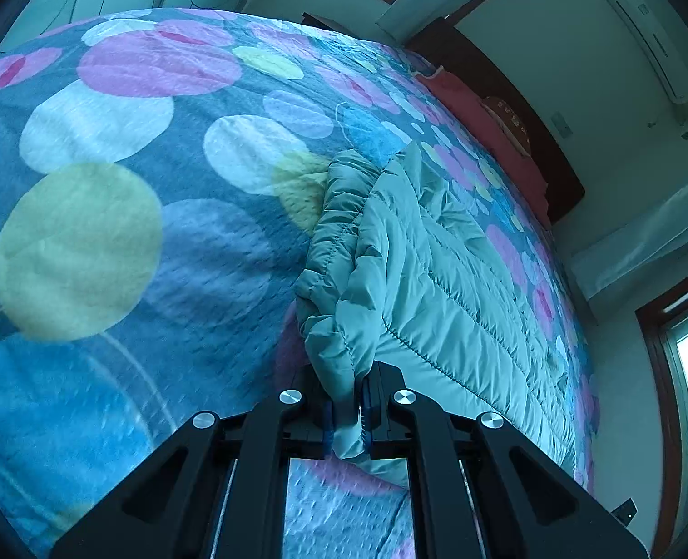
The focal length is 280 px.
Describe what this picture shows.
A black two-fingered gripper is at a piece of pale green quilted fabric lying on a bed, with a headboard, a wall and part of a window beyond.
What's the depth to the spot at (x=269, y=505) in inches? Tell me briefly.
1.7 inches or so.
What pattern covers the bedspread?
It has overlapping circles in several colours on a blue background.
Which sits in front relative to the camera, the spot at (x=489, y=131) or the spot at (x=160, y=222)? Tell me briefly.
Going with the spot at (x=160, y=222).
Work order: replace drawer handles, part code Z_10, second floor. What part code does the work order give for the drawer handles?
Z_10
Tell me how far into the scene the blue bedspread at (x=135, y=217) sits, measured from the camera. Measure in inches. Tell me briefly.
Estimated at 4.6 inches.
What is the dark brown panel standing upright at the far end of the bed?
It is the bed's headboard.
